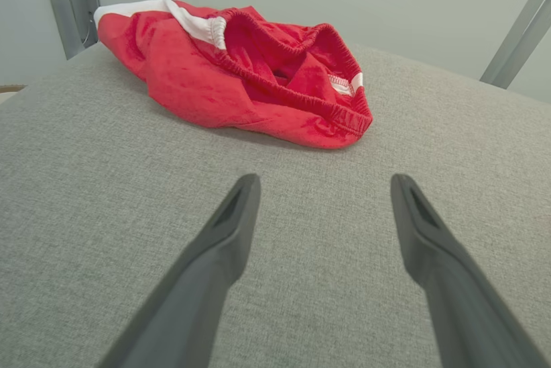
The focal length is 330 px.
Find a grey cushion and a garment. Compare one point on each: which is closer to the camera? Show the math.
Grey cushion: pixel (45, 216), depth: about 19.1 cm
Garment: pixel (242, 72), depth: about 25.8 cm
Depths: 19.1 < 25.8
Closer: grey cushion
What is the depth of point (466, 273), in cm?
7.0
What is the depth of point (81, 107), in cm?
25.9
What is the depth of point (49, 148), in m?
0.23
